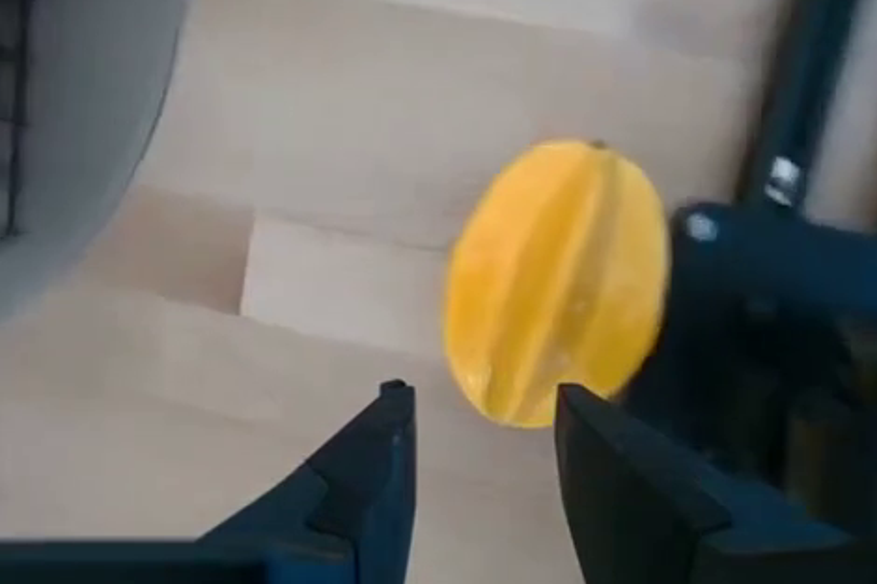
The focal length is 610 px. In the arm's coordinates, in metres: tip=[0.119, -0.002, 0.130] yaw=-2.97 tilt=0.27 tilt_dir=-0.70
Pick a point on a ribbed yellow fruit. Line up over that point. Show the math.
Ribbed yellow fruit: at (558, 260)
Where the gripper would land: (508, 312)
Offset right in the image ≈ 0.015 m
Offset up in the image ≈ 0.018 m
Image right, in the arm's axes = (cos(yaw), sin(yaw)) = (cos(-2.97), sin(-2.97)) = (-0.985, -0.171)
Image up, in the arm's axes = (-sin(yaw), cos(yaw)) = (0.171, -0.985)
Move = offset right * image right + offset up * image up = 0.015 * (-0.985, -0.171) + 0.018 * (0.171, -0.985) = (-0.012, -0.020) m
New position = tip + move = (0.119, -0.002) + (-0.012, -0.020) = (0.107, -0.022) m
Distance to move = sqrt((-0.012)^2 + (-0.020)^2) = 0.023 m
Lined up already (within 0.02 m)? 0.023 >= 0.02, so no
